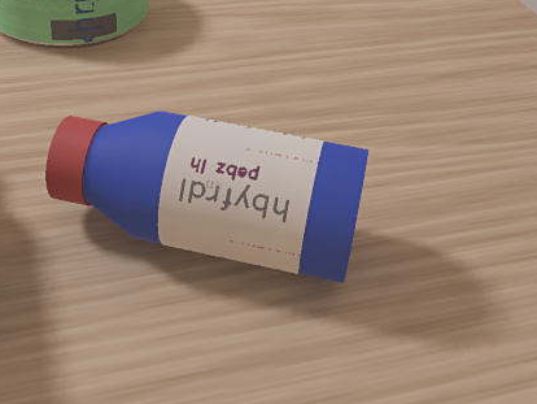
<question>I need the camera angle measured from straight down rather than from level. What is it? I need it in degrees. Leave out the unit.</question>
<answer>50</answer>
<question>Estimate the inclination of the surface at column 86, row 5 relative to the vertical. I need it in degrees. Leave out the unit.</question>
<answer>0</answer>
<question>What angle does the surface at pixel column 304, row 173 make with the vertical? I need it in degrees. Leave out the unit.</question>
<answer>66</answer>
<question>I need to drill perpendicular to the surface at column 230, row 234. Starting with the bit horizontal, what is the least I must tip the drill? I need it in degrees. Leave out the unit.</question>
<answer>2</answer>
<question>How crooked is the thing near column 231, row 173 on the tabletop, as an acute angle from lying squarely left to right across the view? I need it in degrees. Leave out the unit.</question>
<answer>11</answer>
